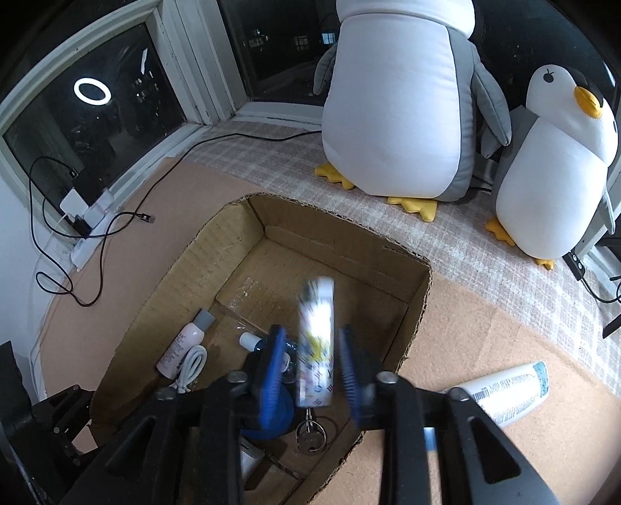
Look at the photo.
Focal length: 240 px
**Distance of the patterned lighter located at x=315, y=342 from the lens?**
0.136 metres

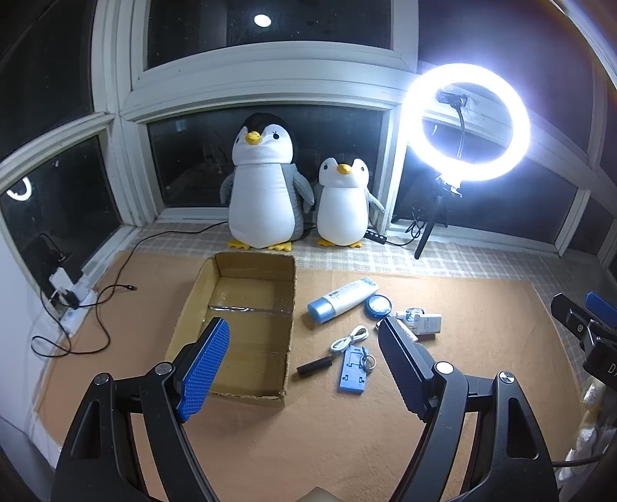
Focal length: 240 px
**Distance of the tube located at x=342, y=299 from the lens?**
0.399 metres

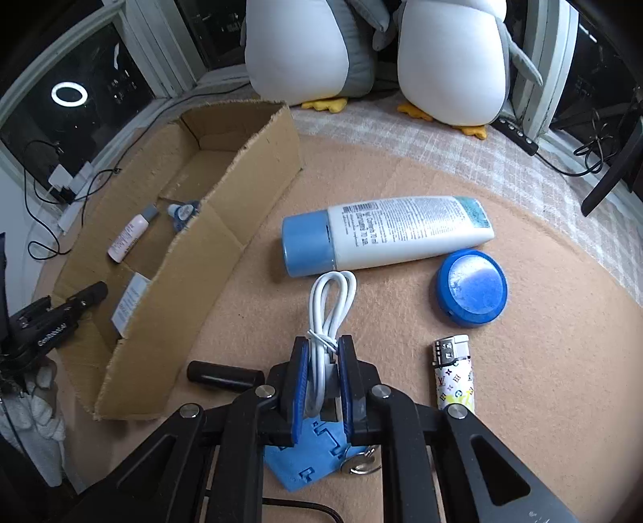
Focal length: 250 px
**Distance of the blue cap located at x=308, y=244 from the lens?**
0.143 metres

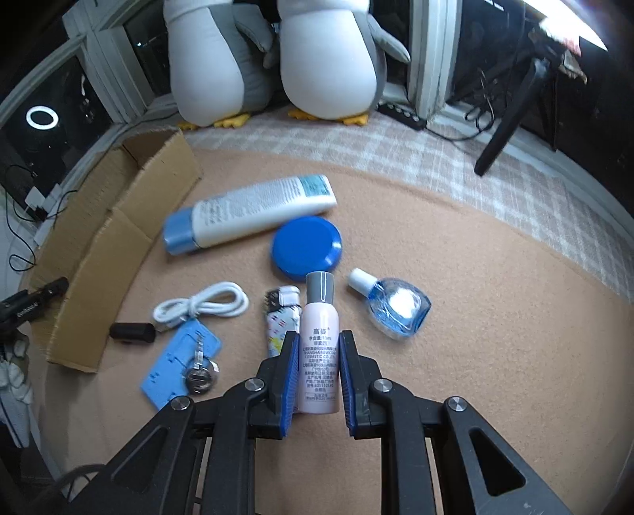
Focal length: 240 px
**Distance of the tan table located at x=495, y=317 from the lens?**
0.143 metres

